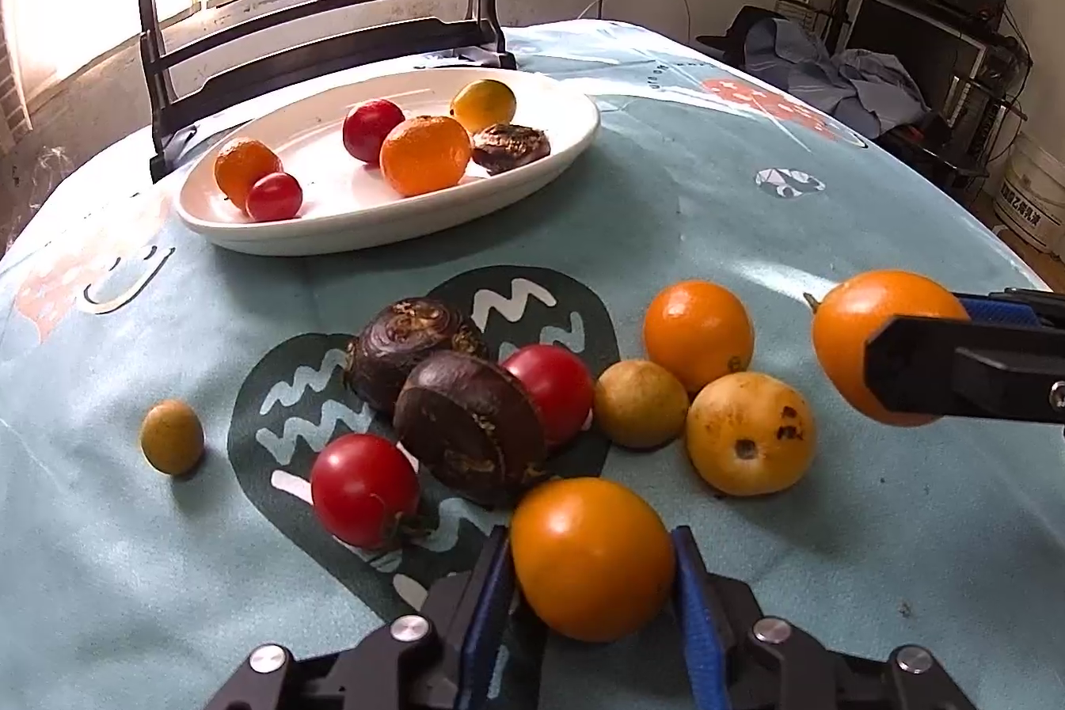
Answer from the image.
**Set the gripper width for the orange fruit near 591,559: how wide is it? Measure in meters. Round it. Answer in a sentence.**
The width of the orange fruit near 591,559 is 0.04m.

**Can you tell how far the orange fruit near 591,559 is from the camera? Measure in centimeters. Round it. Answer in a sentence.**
The depth of the orange fruit near 591,559 is 10cm.

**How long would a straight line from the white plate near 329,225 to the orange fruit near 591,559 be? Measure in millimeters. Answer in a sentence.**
The orange fruit near 591,559 lies at a distance from the white plate near 329,225 of about 152mm.

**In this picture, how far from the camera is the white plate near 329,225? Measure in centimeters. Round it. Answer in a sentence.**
Looking through the camera, the white plate near 329,225 is about 15cm away.

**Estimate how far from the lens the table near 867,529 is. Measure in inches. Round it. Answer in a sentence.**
The depth of the table near 867,529 is 5in.

